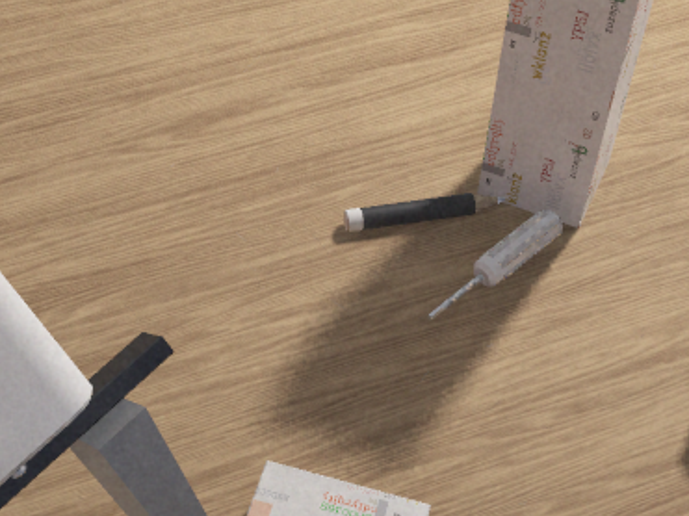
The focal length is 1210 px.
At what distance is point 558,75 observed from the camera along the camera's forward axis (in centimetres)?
71.3

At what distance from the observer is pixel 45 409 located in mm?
293

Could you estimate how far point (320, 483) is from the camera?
62.9 centimetres

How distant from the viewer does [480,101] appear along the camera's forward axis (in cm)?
87.1

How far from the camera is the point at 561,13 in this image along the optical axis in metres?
0.682

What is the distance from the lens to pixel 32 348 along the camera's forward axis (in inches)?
11.49

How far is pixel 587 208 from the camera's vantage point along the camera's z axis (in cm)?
80.5

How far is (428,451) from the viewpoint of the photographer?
2.223ft

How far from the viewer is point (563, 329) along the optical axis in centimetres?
73.8
